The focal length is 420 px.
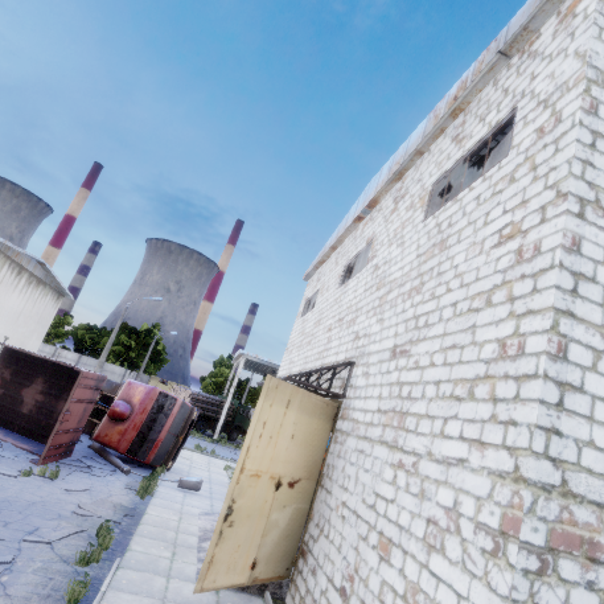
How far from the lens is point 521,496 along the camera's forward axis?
393 centimetres

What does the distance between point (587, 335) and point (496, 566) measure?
2.55 m

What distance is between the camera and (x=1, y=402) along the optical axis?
58.8 feet

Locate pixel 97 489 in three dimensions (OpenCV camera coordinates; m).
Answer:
(-6.14, 5.69, 13.35)

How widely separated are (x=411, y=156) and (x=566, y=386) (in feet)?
27.8

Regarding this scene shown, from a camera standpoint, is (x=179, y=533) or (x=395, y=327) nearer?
(x=395, y=327)

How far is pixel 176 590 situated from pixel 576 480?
300 inches

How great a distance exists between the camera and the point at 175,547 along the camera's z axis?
411 inches

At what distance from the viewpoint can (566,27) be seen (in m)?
6.16

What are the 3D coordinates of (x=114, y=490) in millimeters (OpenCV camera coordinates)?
(-5799, 5912, 13741)

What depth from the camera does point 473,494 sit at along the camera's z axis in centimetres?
458

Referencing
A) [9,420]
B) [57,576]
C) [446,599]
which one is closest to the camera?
[446,599]

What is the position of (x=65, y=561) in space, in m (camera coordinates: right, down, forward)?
(-4.35, 4.81, 8.23)

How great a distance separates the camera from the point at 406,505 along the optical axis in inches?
230

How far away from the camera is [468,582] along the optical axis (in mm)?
4212

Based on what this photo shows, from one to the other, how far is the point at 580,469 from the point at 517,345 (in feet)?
4.55

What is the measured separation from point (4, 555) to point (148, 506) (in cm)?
563

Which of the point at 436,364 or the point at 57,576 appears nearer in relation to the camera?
the point at 436,364

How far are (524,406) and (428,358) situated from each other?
2.43 meters

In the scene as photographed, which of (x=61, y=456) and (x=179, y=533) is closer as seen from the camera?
(x=179, y=533)

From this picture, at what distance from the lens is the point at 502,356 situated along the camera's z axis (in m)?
4.92

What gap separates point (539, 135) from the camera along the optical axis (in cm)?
582

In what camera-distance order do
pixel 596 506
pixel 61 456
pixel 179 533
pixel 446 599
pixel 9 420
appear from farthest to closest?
pixel 9 420 > pixel 61 456 > pixel 179 533 > pixel 446 599 > pixel 596 506
